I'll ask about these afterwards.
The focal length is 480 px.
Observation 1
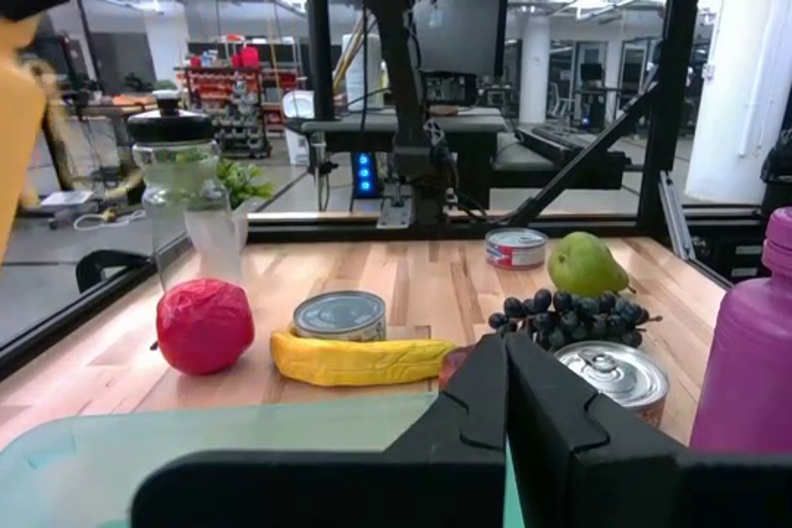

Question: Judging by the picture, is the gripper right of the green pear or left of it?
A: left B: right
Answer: A

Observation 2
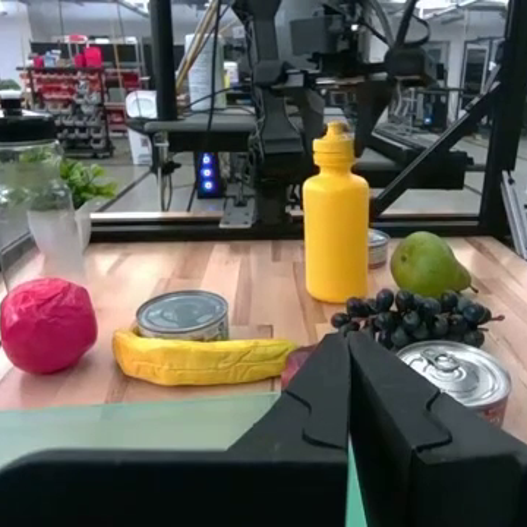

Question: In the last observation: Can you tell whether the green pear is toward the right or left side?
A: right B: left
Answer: A

